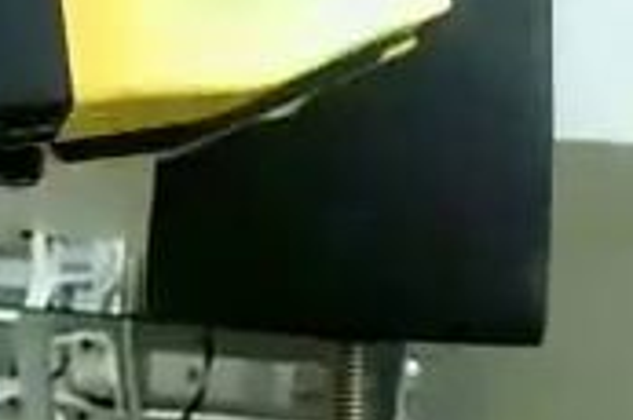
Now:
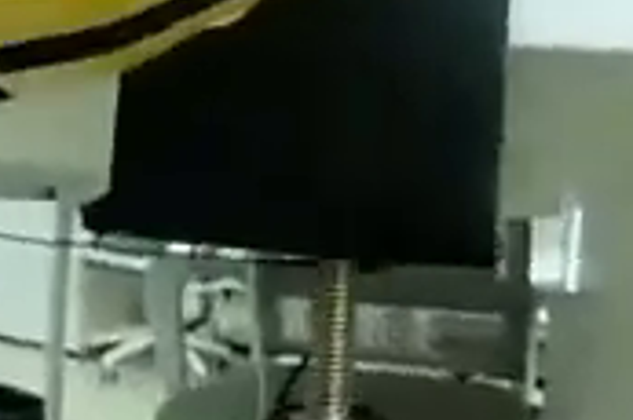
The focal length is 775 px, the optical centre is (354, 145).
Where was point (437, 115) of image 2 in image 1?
[483, 206]
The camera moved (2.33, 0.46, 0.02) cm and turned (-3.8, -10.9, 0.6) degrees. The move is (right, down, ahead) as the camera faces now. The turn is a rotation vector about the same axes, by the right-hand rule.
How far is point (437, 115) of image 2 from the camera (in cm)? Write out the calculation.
In image 1: (483, 206)
Lens distortion: small
Corrected for the turn = (483, 206) rotated by (3.8, 10.9, -0.6) degrees = (641, 154)
Parallax in x = 641 − 437 = 204 px
Pixels from centre = 641 − 354 = 287 px
Depth = (focal length × move right − pixels from centre × move ahead) ÷ parallax = (775 × 2.33 − 287 × 0.02) ÷ 204 = (1805.75 − 5.74) ÷ 204 = 1800.01 ÷ 204 = 8.8 cm
